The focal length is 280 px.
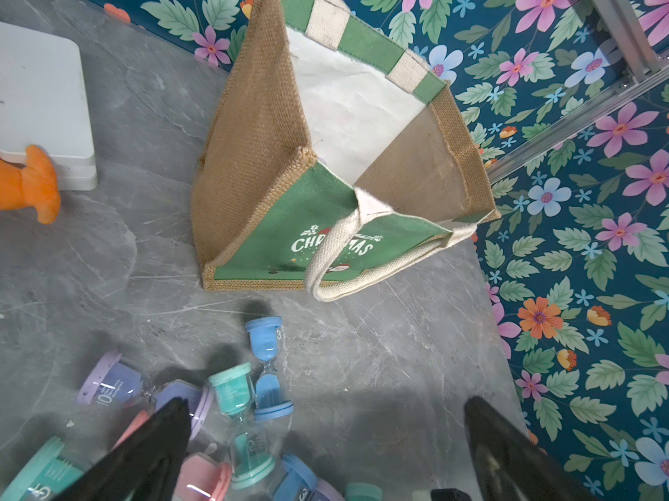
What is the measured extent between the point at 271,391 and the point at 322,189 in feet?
0.766

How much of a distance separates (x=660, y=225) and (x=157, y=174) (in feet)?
2.759

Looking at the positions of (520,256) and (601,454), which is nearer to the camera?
(601,454)

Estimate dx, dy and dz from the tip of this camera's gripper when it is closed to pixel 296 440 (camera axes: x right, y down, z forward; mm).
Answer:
(-44, 159, 233)

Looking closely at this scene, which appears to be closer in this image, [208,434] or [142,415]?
[142,415]

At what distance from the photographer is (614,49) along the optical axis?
0.532 metres

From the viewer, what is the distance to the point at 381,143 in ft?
1.374

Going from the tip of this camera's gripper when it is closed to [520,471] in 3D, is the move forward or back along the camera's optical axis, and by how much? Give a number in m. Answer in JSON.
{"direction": "back", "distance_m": 0.026}

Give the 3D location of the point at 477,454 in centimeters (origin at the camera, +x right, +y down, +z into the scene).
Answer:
(4.5, 6.0, 8.8)

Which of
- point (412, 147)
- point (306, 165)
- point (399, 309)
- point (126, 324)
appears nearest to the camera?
point (306, 165)

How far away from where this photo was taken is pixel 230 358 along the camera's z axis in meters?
0.320

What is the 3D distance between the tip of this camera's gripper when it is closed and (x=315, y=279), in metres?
0.140

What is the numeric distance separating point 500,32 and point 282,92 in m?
0.522

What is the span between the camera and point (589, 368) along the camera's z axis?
58.1 centimetres

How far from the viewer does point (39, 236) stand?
26.4cm

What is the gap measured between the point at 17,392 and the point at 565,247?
0.886 m

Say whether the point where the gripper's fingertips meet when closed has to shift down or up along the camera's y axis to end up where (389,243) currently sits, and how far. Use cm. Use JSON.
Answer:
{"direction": "up", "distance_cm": 5.7}

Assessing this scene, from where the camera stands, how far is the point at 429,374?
485mm

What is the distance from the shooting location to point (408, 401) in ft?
1.442

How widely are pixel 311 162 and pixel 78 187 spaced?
286 millimetres

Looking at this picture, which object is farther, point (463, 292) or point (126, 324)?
point (463, 292)

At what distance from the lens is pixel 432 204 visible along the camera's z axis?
14.19 inches

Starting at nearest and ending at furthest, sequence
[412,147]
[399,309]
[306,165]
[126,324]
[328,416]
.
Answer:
[306,165] < [126,324] < [328,416] < [412,147] < [399,309]

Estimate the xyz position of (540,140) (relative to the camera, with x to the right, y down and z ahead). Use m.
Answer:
(0.502, -0.252, 0.689)

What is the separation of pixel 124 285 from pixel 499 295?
0.796m

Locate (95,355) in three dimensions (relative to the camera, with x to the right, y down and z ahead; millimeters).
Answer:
(-221, 91, 256)

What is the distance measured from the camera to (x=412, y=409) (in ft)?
1.437
